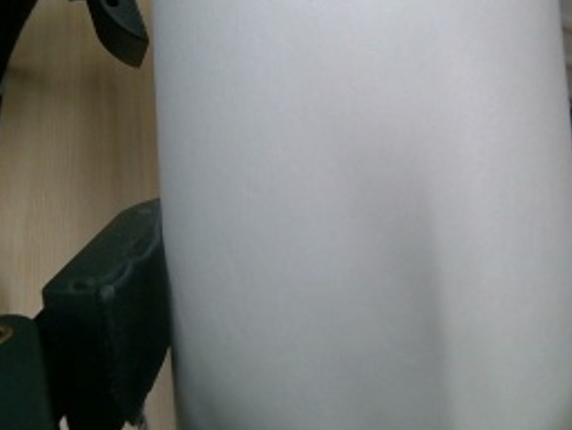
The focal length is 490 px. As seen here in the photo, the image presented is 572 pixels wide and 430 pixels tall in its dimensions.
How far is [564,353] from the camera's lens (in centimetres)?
6.8

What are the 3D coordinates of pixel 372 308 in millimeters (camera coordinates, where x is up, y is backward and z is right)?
(-12, -62, 11)

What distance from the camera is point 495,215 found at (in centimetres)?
6.3

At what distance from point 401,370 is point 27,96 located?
347 mm

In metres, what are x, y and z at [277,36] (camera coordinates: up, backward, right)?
(0.023, -0.063, -0.001)

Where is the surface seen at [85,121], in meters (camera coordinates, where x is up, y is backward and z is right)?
(0.060, -0.314, -0.127)

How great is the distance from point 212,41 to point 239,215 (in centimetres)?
2.4

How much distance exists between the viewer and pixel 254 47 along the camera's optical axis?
64 millimetres

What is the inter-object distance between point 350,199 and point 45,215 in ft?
0.844

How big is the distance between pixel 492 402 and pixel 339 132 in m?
0.041

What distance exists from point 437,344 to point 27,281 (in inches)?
9.63

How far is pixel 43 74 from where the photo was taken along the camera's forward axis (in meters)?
0.346

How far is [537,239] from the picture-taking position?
66mm

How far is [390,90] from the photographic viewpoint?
61mm

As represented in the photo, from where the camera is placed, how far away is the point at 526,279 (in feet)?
0.212

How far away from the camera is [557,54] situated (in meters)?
0.070

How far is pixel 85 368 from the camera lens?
0.232ft
